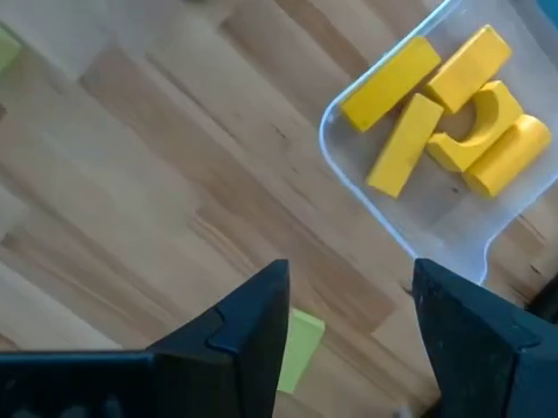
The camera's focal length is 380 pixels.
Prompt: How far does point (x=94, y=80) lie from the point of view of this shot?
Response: approximately 275 millimeters

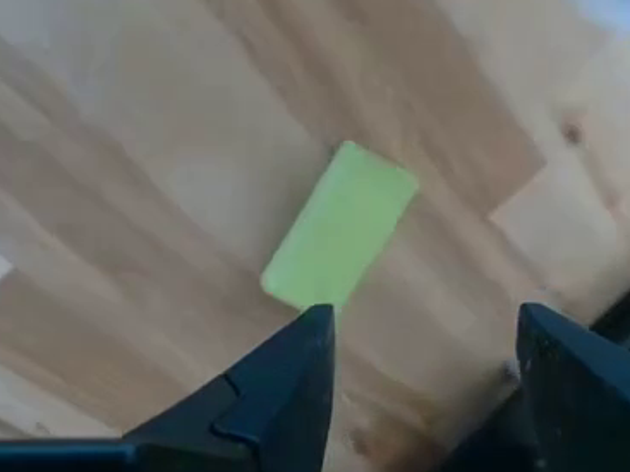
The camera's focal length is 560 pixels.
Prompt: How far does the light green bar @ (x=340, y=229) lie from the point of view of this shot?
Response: approximately 200 millimeters

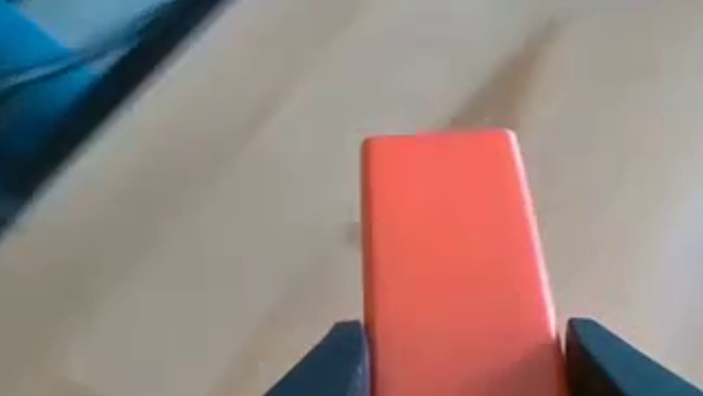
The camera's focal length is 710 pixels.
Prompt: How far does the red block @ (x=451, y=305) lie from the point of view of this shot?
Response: approximately 107 millimeters

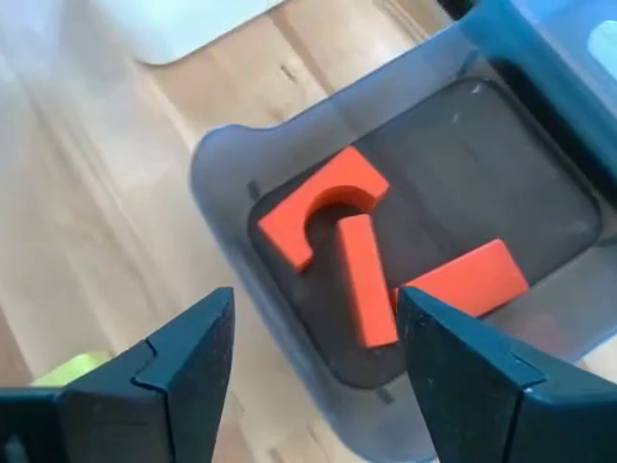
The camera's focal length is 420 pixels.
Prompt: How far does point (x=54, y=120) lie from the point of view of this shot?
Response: approximately 247 millimeters

